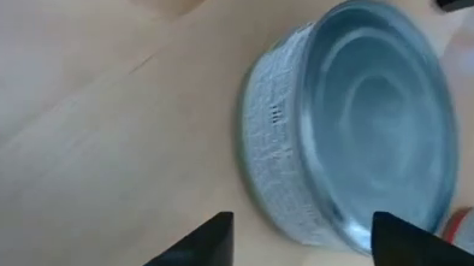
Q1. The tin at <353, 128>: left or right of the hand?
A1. Hmm, right.

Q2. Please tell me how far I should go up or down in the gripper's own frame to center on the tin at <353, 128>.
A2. The gripper should go 25 millimeters up.

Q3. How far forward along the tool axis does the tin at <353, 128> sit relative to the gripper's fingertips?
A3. The tin at <353, 128>: 15 millimeters.

